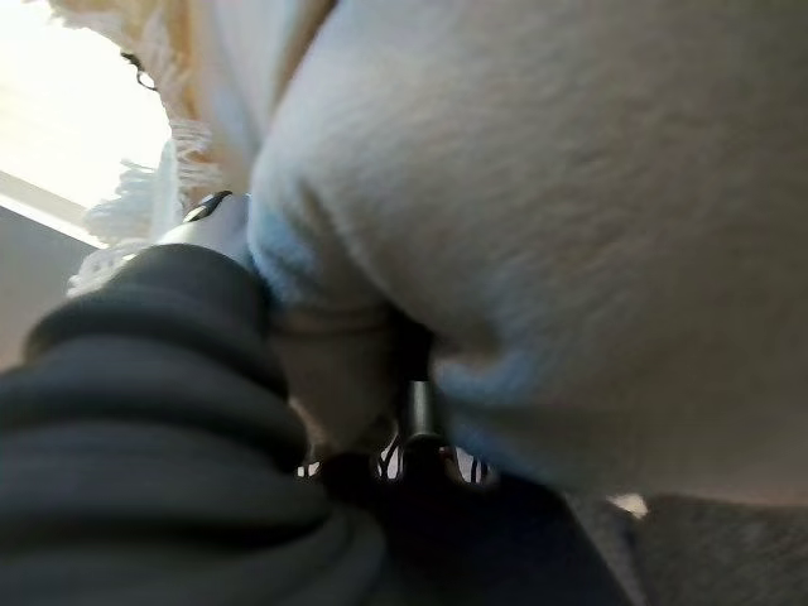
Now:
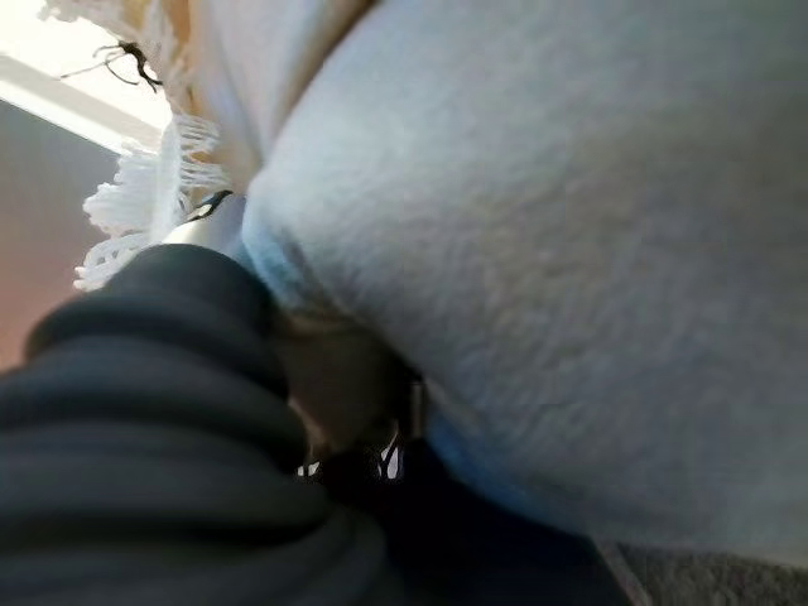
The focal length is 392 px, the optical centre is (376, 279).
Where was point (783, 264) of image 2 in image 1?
out of view
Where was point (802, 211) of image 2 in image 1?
out of view
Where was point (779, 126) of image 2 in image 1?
out of view
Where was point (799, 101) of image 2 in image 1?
out of view
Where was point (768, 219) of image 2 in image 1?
out of view
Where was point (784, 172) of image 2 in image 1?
out of view
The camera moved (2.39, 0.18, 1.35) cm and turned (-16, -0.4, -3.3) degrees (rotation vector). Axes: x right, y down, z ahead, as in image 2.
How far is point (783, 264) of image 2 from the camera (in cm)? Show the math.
Match in image 1: out of view, so can't triangulate
Depth ≈ 4.6 cm
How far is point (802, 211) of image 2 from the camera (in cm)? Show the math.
Match in image 1: out of view, so can't triangulate
Depth ≈ 4.4 cm
